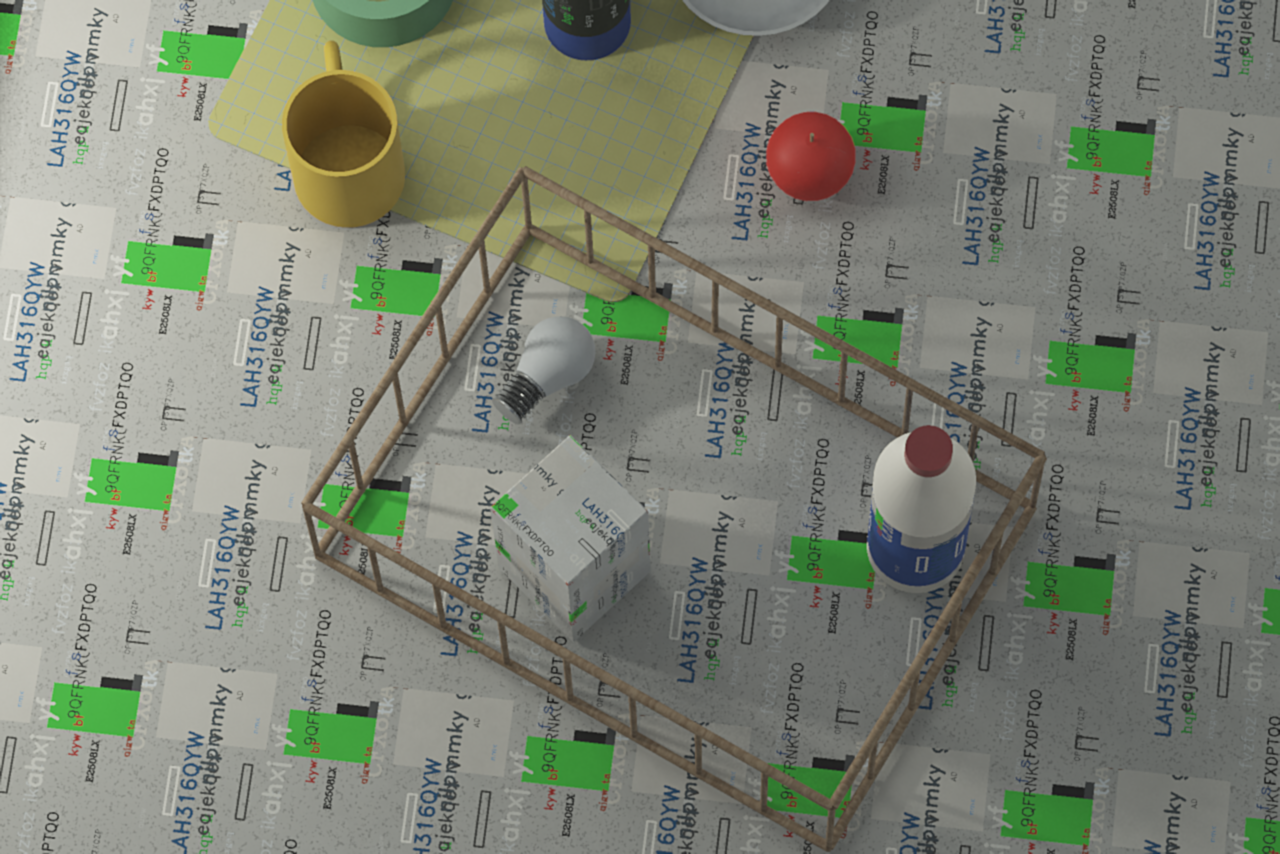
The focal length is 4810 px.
Quick one: depth of the surface at <1167, 547>? Reply in plain English. Its depth is about 3.17 m.
Depth to the mug seen at <343, 145>, please. Reply in plain English. It's 3.26 m away.
I want to know how far the mug seen at <343, 145> is from the bulb seen at <547, 365>. Reply in plain English. My estimate is 0.23 m.
